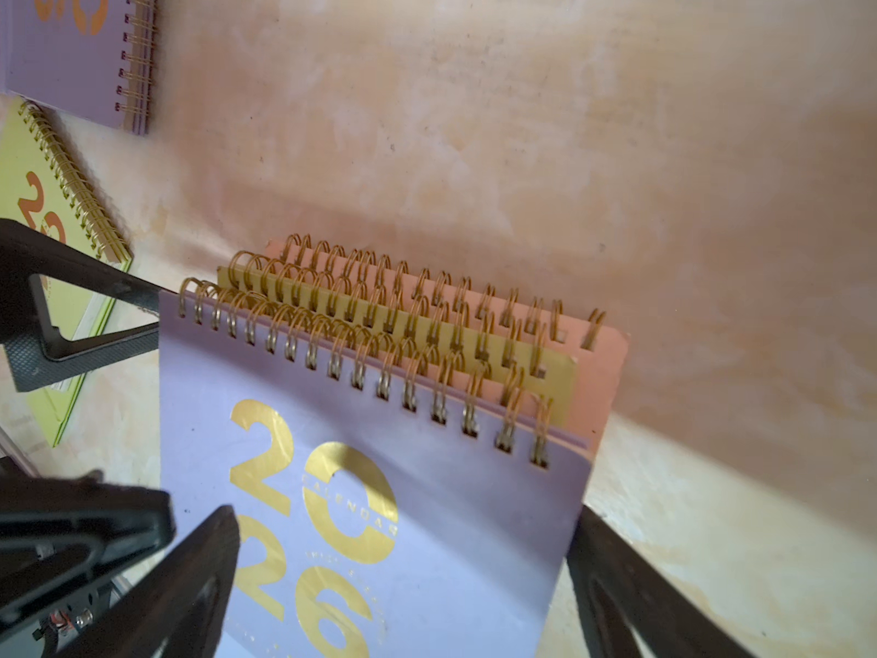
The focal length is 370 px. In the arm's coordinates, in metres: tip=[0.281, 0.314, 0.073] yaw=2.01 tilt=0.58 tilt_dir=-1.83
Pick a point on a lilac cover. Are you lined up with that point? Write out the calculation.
Lilac cover: at (458, 593)
Spot straight below the gripper: (414, 509)
Error right in the image ≈ 0.013 m
Error up in the image ≈ -0.019 m
Image right, in the arm's axes = (cos(yaw), sin(yaw)) = (cos(2.01), sin(2.01)) = (-0.425, 0.905)
Image up, in the arm's axes = (-sin(yaw), cos(yaw)) = (-0.905, -0.425)
Move = error right × image right + error up × image up = 0.013 × (-0.425, 0.905) + (-0.019) × (-0.905, -0.425) = (0.012, 0.020) m
Target = tip + move = (0.281, 0.314) + (0.012, 0.020) = (0.293, 0.334) m
Length of the move = √(0.012² + 0.020²) = 0.023 m
Lined up (within 0.02 m)? 0.023 ≥ 0.02, so no
